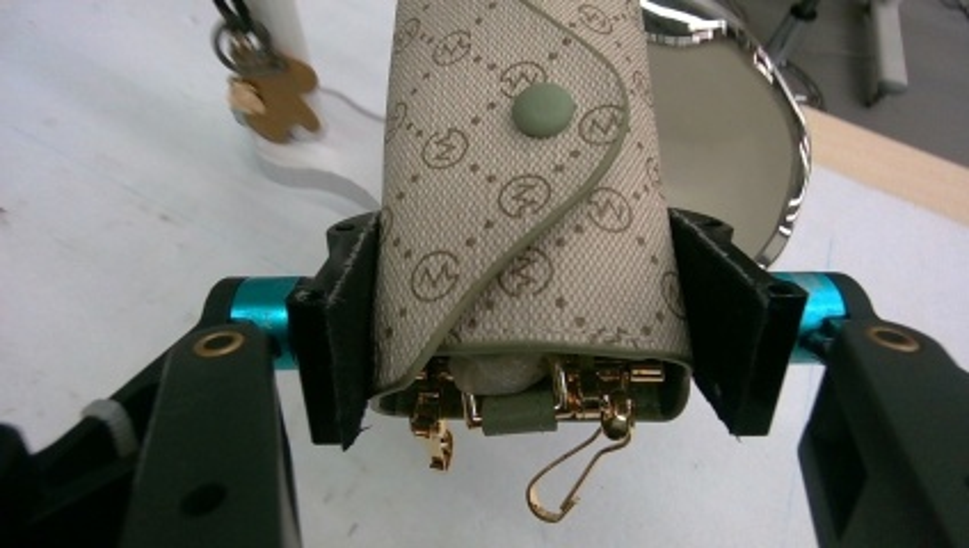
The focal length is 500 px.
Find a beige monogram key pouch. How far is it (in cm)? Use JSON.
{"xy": [526, 275], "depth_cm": 8.8}
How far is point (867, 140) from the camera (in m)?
0.326
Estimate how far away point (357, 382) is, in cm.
8.8
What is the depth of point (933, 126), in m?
1.176
